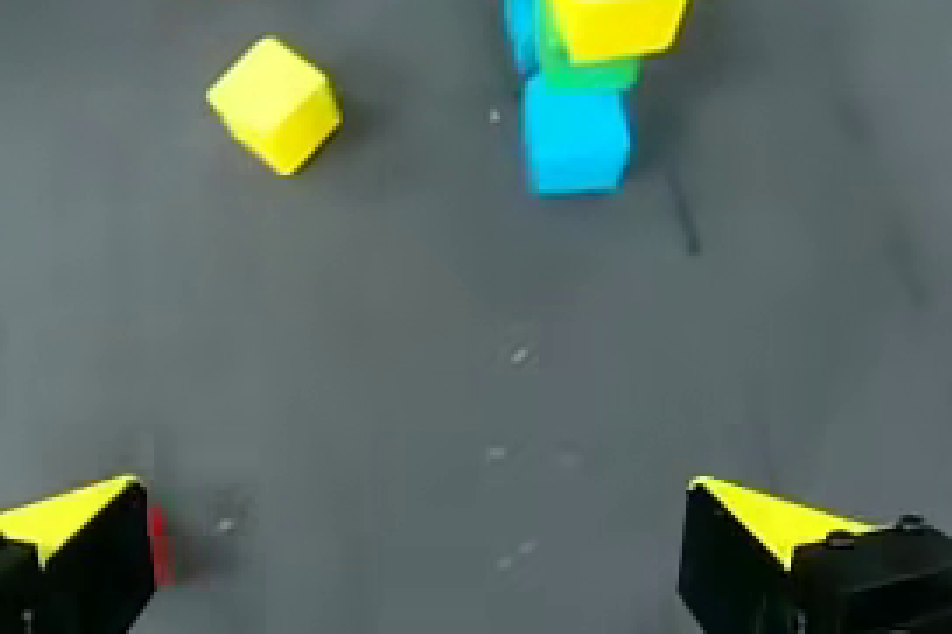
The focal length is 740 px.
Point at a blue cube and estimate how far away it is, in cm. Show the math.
Pixel: (572, 131)
Edges: (523, 136), (628, 136)
Size in the image = 628 - 523 = 105 px
True size ≈ 3.4 cm
Distance = focal length * true size / size in the image = 740 * 3.4 / 105 = 24.0 cm
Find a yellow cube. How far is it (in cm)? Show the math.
Pixel: (274, 96)
Edges: (237, 63), (318, 145)
Size in the image = sqrt((318 - 237)^2 + (145 - 63)^2) = 115 px
True size ≈ 4.1 cm
Distance = focal length * true size / size in the image = 740 * 4.1 / 115 = 26.4 cm
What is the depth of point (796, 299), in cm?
23.6
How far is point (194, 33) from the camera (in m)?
0.290
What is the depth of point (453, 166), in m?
0.261
